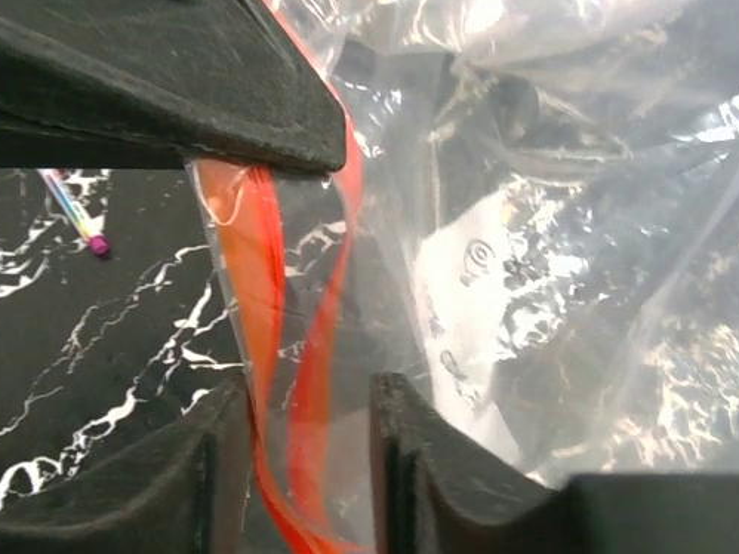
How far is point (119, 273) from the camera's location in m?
0.380

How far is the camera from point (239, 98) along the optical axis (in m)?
0.106

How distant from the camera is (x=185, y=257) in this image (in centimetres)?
38.7

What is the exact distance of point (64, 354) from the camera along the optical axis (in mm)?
357

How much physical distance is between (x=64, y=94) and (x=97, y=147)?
19 millimetres

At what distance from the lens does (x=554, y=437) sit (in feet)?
1.178

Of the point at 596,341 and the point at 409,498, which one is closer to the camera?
the point at 409,498

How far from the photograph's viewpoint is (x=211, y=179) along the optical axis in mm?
111

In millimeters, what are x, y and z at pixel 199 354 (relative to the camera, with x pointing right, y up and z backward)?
(-98, -45, -363)

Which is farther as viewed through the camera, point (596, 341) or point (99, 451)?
point (596, 341)

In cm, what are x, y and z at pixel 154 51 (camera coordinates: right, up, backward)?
(-3.3, 3.5, -9.9)

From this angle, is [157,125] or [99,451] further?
[99,451]

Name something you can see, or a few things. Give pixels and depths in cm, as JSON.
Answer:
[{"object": "zipper", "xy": [273, 291], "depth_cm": 12.0}]

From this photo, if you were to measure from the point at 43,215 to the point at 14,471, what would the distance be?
0.156 meters

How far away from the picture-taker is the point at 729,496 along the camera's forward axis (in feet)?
0.111

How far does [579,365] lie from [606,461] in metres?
0.056

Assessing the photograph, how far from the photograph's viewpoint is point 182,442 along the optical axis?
0.097 meters

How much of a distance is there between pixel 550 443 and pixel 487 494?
302 millimetres
